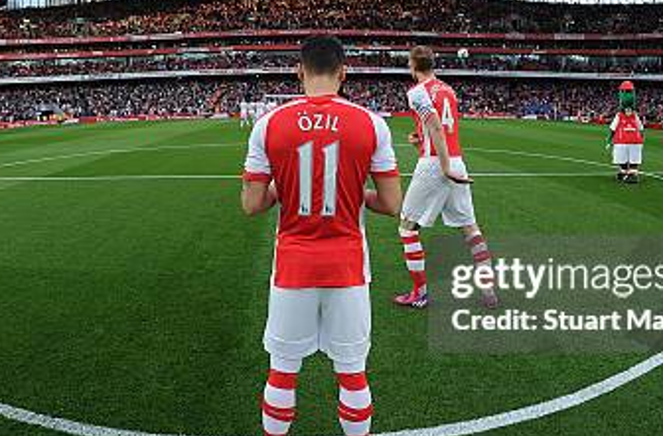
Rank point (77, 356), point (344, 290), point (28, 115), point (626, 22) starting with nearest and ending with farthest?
1. point (344, 290)
2. point (77, 356)
3. point (28, 115)
4. point (626, 22)

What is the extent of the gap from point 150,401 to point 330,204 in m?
2.55

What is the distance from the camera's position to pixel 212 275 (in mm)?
8560

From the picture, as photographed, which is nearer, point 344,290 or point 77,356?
point 344,290

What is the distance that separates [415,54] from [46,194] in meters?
11.9

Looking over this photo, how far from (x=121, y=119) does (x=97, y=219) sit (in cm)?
4692

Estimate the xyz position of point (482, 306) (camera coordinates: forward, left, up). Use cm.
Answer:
(709, -168, -97)

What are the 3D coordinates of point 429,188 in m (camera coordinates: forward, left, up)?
(6.99, -1.09, 0.34)

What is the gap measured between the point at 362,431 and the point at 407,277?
14.5ft

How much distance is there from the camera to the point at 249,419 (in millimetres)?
4838

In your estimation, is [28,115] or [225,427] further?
[28,115]

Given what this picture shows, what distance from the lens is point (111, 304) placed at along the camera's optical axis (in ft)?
24.2

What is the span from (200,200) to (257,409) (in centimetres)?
953

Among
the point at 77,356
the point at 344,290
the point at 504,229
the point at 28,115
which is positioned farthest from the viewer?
the point at 28,115

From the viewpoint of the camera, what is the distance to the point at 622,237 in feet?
34.4

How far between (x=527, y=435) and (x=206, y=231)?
7517 mm

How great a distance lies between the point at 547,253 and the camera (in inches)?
369

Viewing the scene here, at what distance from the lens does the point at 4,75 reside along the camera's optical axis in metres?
65.1

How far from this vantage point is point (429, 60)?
6342 millimetres

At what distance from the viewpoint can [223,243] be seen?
33.7 feet

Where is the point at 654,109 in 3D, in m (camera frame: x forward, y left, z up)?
(54.16, -28.05, 9.54)

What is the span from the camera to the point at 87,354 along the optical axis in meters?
6.02
